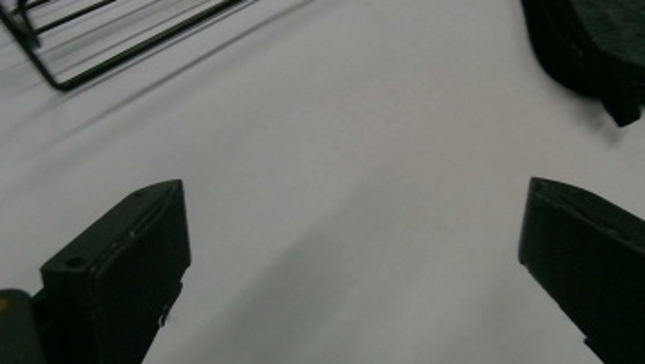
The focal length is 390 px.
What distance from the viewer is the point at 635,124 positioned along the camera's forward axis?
205 mm

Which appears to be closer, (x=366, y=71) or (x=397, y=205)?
(x=397, y=205)

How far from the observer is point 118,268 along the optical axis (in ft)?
0.212

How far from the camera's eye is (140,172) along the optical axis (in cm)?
16.7

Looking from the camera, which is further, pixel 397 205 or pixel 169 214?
pixel 397 205

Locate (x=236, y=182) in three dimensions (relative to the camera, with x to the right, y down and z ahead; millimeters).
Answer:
(-37, 0, 168)

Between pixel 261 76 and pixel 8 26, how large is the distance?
0.106 m

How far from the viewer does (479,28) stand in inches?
9.30

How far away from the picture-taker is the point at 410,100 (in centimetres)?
20.1

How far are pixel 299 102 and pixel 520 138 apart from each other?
110mm

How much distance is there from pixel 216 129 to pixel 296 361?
0.348 feet

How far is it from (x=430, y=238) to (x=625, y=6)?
19.6cm

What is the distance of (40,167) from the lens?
0.164 meters

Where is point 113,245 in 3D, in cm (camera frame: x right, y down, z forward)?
(-3.5, 1.1, 6.6)

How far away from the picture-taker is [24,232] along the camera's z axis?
14.9 centimetres

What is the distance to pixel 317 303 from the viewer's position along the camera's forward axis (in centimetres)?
14.5

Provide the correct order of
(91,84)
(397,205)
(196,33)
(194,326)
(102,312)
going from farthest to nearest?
1. (196,33)
2. (91,84)
3. (397,205)
4. (194,326)
5. (102,312)

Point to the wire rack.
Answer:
(109, 11)

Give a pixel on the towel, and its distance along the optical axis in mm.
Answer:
[618, 19], 223 mm
